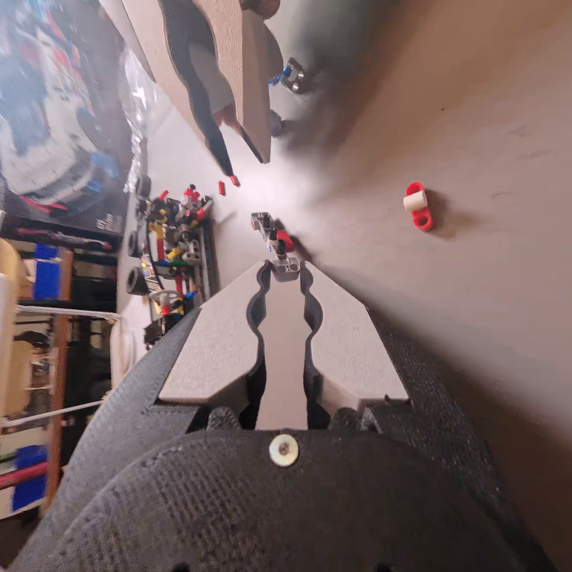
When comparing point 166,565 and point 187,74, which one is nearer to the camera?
point 166,565

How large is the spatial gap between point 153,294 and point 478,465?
0.730ft

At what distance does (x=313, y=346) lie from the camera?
0.08 meters

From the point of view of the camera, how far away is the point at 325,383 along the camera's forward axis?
2.71 inches

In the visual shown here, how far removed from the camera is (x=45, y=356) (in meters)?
1.35

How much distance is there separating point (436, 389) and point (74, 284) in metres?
1.77

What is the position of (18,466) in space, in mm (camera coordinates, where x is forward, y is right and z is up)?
(1091, -1217, -819)

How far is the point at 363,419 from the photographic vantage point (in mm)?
63

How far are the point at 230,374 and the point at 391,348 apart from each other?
0.05m

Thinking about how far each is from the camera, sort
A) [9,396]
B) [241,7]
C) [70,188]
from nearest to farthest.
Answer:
[241,7] → [70,188] → [9,396]

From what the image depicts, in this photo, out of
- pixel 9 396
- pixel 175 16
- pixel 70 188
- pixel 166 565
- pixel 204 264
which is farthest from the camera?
pixel 9 396

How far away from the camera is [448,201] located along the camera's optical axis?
0.370ft

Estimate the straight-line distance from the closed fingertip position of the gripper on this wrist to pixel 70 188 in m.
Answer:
0.51

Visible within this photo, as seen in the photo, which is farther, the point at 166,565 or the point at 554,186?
the point at 554,186

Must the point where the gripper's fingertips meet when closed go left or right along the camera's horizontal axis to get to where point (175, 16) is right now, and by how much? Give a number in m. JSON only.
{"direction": "left", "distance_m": 0.060}

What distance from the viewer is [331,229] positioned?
0.16 metres

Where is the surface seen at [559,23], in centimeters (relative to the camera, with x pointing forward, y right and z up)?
(9.2, 10.5, 10.1)

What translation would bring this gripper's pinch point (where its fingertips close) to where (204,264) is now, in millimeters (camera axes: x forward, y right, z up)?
(91, -83, 7)

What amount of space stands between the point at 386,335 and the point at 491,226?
0.07 meters

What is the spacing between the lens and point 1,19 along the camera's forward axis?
35.7 centimetres

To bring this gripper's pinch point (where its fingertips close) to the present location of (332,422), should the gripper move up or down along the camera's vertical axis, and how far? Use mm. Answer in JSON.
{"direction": "down", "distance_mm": 47}

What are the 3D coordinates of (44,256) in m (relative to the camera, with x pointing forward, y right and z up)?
(1.439, -1.449, 0.180)

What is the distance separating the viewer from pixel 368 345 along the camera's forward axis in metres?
0.08

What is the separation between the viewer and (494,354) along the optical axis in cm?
9.8

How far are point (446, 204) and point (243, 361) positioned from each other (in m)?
0.12

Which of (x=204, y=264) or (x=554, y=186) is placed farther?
(x=204, y=264)

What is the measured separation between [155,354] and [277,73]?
0.18 metres
